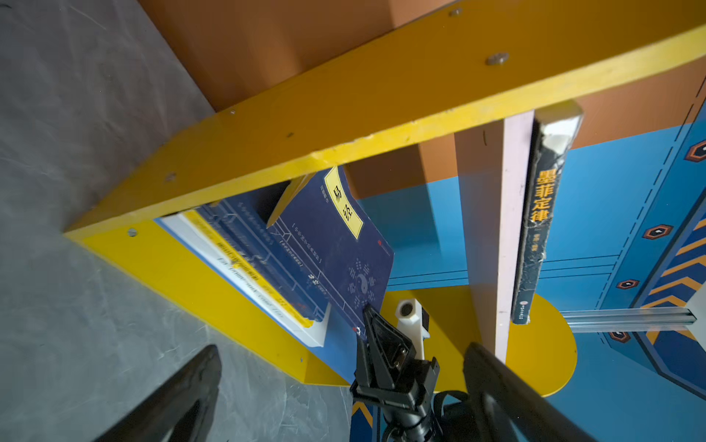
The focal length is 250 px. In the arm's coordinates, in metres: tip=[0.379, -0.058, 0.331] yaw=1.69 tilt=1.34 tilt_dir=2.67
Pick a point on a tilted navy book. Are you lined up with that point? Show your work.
Tilted navy book: pixel (335, 245)
Spot straight below the gripper: left of the picture
Offset right in the picture ≈ 0.132 m
Offset up in the picture ≈ 0.099 m
Picture right, in the arm's axes = (cos(yaw), sin(yaw)) = (cos(1.69), sin(1.69)) = (-0.119, 0.993)
Picture up, in the arm's axes = (-sin(yaw), cos(yaw)) = (-0.993, -0.119)
Move = offset right × picture right + offset up × picture up = 0.132 × (-0.119, 0.993) + 0.099 × (-0.993, -0.119) = (-0.114, 0.119) m
Target = tip + move = (0.379, -0.058) + (-0.114, 0.119) = (0.265, 0.061) m
Distance to move = √((-0.114)² + 0.119²) = 0.165 m
Lined up (within 0.02 m)? 0.165 ≥ 0.02, so no
